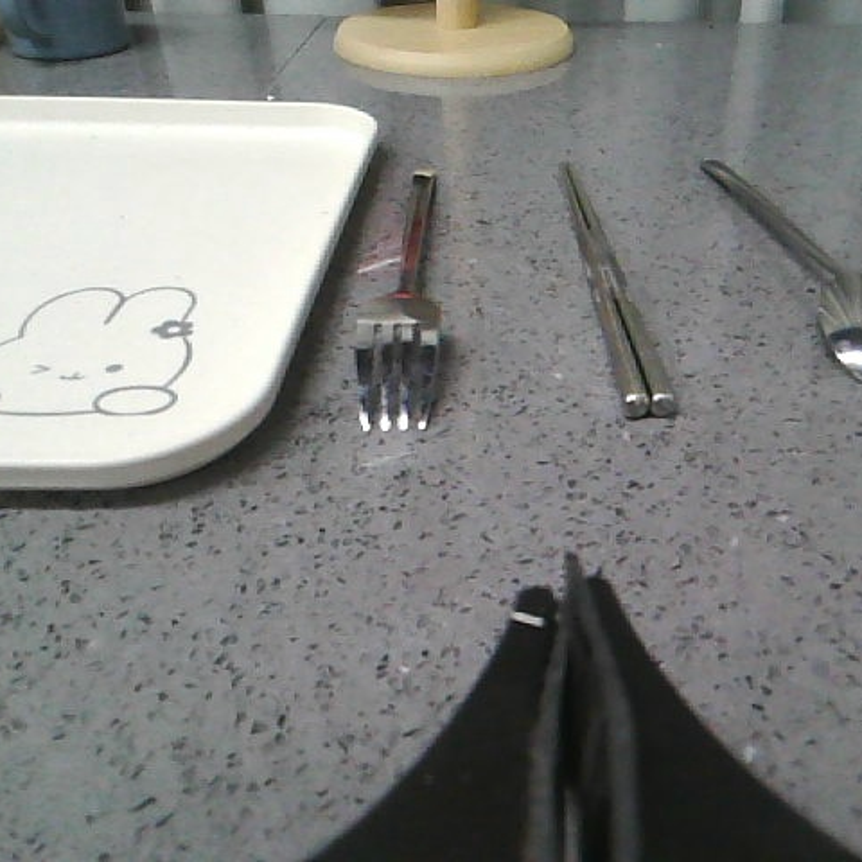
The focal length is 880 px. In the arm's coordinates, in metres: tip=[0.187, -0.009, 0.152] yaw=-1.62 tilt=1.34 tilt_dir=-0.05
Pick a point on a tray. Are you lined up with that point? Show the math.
Tray: at (146, 272)
Where the gripper would land, going straight down: (583, 847)
Offset right in the image ≈ -0.140 m
Offset up in the image ≈ 0.193 m
Image right, in the arm's axes = (cos(yaw), sin(yaw)) = (cos(-1.62), sin(-1.62)) = (-0.049, -0.999)
Image up, in the arm's axes = (-sin(yaw), cos(yaw)) = (0.999, -0.049)
Move = offset right · image right + offset up · image up = -0.140 · (-0.049, -0.999) + 0.193 · (0.999, -0.049) = (0.200, 0.130) m
Target = tip + move = (0.187, -0.009) + (0.200, 0.130) = (0.387, 0.121) m
Length of the move = √(0.200² + 0.130²) = 0.239 m
Lined up (within 0.02 m)? 0.239 ≥ 0.02, so no
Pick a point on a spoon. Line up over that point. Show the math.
Spoon: at (846, 299)
Where the gripper would land, going straight down: (583, 847)
Offset right in the image ≈ 0.090 m
Offset up in the image ≈ 0.179 m
Image right, in the arm's axes = (cos(yaw), sin(yaw)) = (cos(-1.62), sin(-1.62)) = (-0.049, -0.999)
Image up, in the arm's axes = (-sin(yaw), cos(yaw)) = (0.999, -0.049)
Move = offset right · image right + offset up · image up = 0.090 · (-0.049, -0.999) + 0.179 · (0.999, -0.049) = (0.174, -0.099) m
Target = tip + move = (0.187, -0.009) + (0.174, -0.099) = (0.361, -0.108) m
Length of the move = √(0.174² + (-0.099)²) = 0.200 m
Lined up already (within 0.02 m)? 0.200 ≥ 0.02, so no
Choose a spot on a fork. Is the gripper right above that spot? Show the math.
Fork: at (408, 306)
Where the gripper would land, going straight down: (583, 847)
Offset right in the image ≈ -0.045 m
Offset up in the image ≈ 0.147 m
Image right, in the arm's axes = (cos(yaw), sin(yaw)) = (cos(-1.62), sin(-1.62)) = (-0.049, -0.999)
Image up, in the arm's axes = (-sin(yaw), cos(yaw)) = (0.999, -0.049)
Move = offset right · image right + offset up · image up = -0.045 · (-0.049, -0.999) + 0.147 · (0.999, -0.049) = (0.149, 0.038) m
Target = tip + move = (0.187, -0.009) + (0.149, 0.038) = (0.336, 0.029) m
Length of the move = √(0.149² + 0.038²) = 0.154 m
Lined up (within 0.02 m)? 0.154 ≥ 0.02, so no
